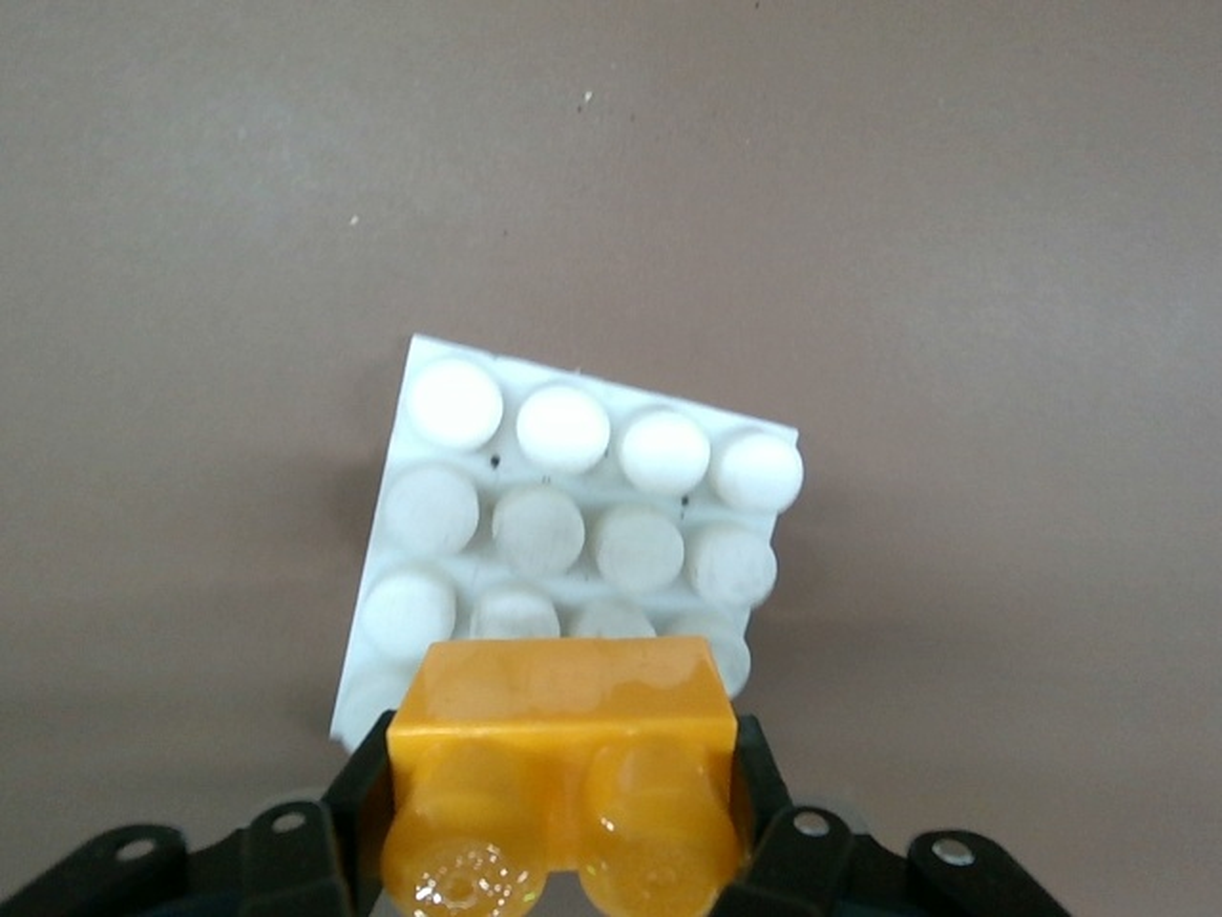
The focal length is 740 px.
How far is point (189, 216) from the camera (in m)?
0.205
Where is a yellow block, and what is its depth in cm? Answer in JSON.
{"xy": [545, 755], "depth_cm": 13.1}
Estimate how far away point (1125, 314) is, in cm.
27.3
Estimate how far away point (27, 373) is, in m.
0.204
